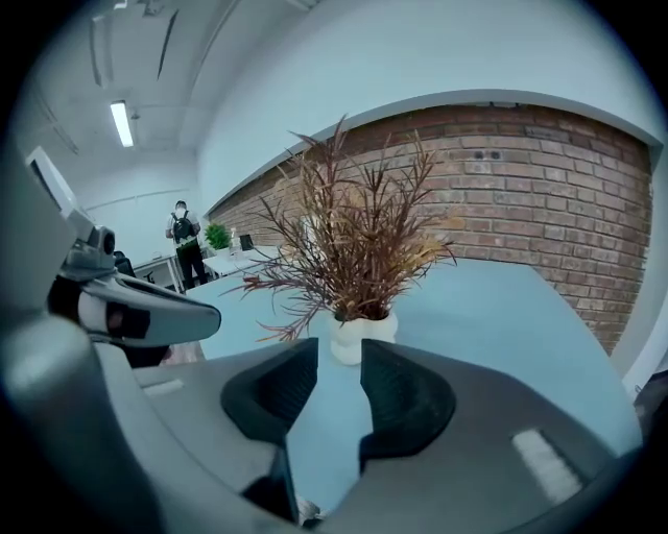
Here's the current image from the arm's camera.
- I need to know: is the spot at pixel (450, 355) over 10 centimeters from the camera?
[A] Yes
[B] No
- A
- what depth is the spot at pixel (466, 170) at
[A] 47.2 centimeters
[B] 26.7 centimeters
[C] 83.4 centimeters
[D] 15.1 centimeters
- A
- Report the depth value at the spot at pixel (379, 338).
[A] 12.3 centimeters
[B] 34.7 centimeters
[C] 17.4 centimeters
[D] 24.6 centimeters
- C
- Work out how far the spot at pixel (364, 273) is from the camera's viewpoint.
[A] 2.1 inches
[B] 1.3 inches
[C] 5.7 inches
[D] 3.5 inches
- C
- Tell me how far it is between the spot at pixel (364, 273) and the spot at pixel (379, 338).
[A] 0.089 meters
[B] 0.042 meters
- A
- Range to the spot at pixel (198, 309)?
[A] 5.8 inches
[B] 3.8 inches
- B
